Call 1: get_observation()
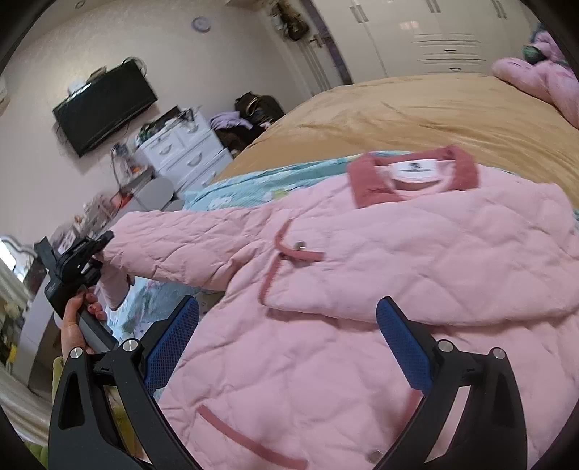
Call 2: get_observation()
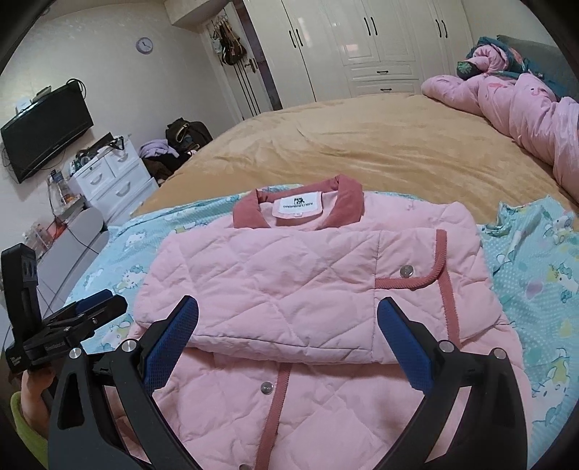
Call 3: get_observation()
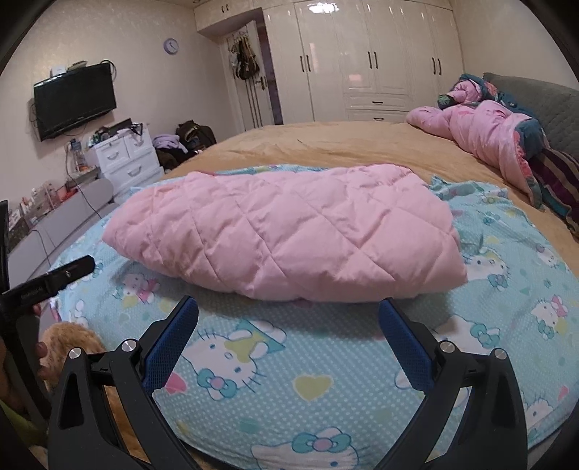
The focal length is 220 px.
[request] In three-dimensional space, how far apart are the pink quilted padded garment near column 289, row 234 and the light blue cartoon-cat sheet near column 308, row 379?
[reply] 15.6 cm
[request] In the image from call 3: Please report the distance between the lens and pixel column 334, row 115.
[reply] 235.9 cm
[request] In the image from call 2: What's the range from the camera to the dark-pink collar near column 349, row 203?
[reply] 34.1 cm
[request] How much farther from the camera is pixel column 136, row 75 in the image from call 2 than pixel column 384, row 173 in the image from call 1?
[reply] 103.3 cm
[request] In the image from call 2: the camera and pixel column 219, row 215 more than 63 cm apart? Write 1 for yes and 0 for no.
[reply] 0
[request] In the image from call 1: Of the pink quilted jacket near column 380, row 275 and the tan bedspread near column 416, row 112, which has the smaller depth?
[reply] The pink quilted jacket
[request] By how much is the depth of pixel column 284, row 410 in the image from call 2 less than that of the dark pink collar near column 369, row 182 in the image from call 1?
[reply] 17.9 cm
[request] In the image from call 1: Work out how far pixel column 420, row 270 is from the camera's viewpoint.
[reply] 18.8 cm
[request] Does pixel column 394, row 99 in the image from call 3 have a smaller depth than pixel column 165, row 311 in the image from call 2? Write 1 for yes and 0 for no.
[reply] 0
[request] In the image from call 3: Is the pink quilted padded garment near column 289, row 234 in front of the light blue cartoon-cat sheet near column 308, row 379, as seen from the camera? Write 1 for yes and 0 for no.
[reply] 0
